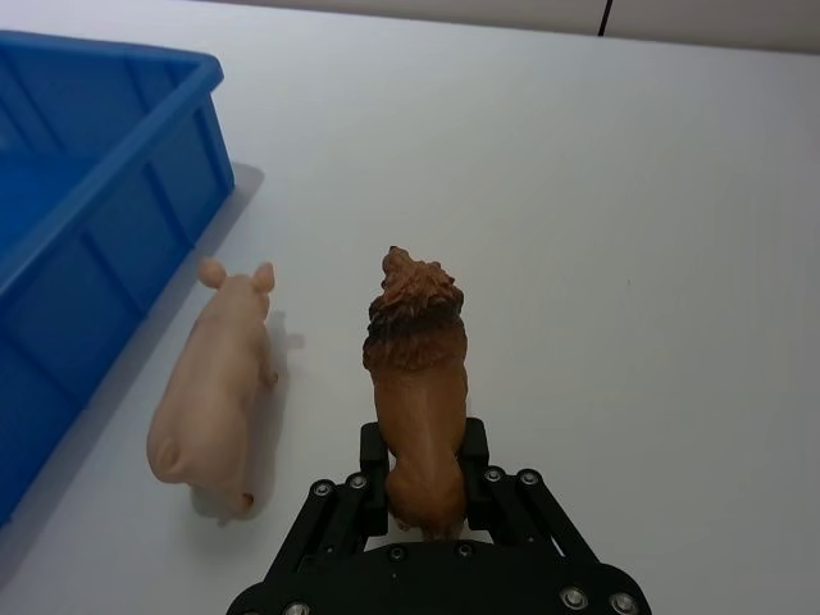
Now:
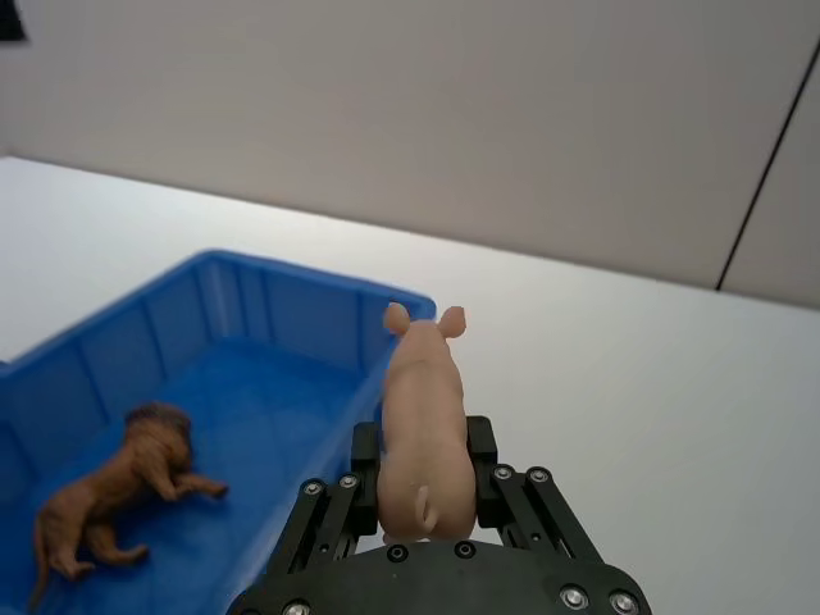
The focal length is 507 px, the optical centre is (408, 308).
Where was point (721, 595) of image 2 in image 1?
[537, 337]
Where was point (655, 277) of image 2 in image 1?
[532, 29]
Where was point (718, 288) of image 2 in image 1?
[600, 34]
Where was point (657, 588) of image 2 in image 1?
[474, 341]
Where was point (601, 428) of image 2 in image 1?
[442, 195]
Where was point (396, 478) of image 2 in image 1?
moved
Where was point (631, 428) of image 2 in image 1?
[474, 191]
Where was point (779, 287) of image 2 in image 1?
[663, 25]
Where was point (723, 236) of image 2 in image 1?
out of view
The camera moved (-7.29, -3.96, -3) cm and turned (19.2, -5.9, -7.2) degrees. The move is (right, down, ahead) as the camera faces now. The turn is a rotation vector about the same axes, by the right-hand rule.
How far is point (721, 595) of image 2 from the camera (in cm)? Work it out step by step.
Match in image 1: (537, 337)
Lens distortion: small
Corrected for the turn = (537, 337) rotated by (-19.2, 5.9, 7.2) degrees = (592, 544)
Shift in x = 592 - 721 = -129 px
Pixels from centre = 592 - 408 = 184 px
Depth = (focal length * move right - pixels from centre * move ahead) / shift = (507 * (-7.29) - 184 * (-3)) / (-129) = (-3696.03 - (-552)) / (-129) = -3144.03 / (-129) = 24.4 cm
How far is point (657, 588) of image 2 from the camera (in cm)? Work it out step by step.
Match in image 1: (474, 341)
Lens distortion: small
Corrected for the turn = (474, 341) rotated by (-19.2, 5.9, 7.2) degrees = (520, 537)
Shift in x = 520 - 657 = -137 px
Pixels from centre = 520 - 408 = 112 px
Depth = (focal length * move right - pixels from centre * move ahead) / shift = (507 * (-7.29) - 112 * (-3)) / (-137) = (-3696.03 - (-336)) / (-137) = -3360.03 / (-137) = 24.5 cm
